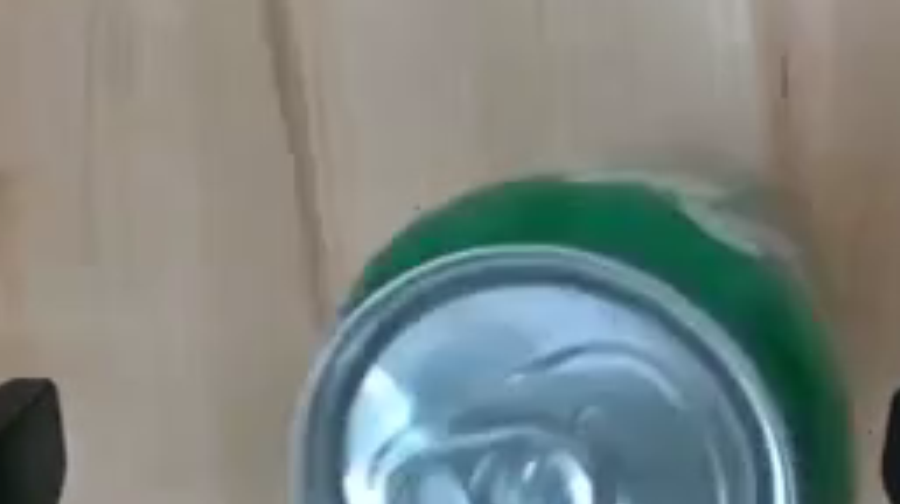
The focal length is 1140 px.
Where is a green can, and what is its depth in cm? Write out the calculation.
Pixel: (576, 467)
Opposite edges: (299, 456), (849, 456)
Span in pixels = 849 - 299 = 550 px
True span ≈ 5.9 cm
Depth = focal length * true span / span in pixels = 1140 * 5.9 / 550 = 12.2 cm
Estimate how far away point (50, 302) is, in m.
0.29
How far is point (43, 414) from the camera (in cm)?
10.2
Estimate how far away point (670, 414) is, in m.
0.11
